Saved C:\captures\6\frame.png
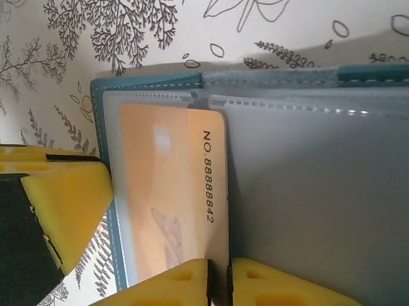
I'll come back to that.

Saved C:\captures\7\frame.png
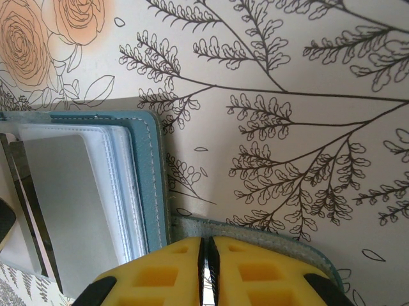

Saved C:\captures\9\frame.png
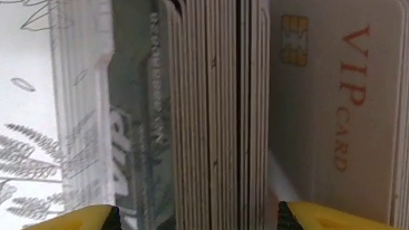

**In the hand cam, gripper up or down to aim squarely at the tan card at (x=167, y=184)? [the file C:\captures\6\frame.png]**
Up

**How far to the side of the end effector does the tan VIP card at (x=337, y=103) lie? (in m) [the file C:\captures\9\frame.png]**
Right by 0.027 metres

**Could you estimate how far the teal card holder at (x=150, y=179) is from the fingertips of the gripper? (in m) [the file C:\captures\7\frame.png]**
Roughly 0.034 metres

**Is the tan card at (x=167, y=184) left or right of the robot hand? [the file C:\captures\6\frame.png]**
Left

